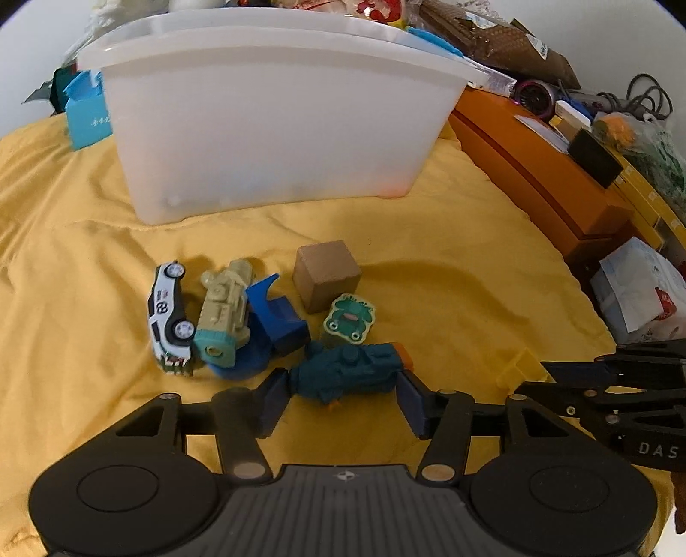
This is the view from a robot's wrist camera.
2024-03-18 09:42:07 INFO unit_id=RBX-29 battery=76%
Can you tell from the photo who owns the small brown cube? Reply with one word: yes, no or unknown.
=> Unknown
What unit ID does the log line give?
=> The unit ID is RBX-29.
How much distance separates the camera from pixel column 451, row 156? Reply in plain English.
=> It's about 0.339 m away.
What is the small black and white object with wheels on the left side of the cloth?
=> It is a toy car.
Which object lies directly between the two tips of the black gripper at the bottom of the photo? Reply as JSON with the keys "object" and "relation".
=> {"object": "dark teal toy", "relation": "between the gripper tips"}
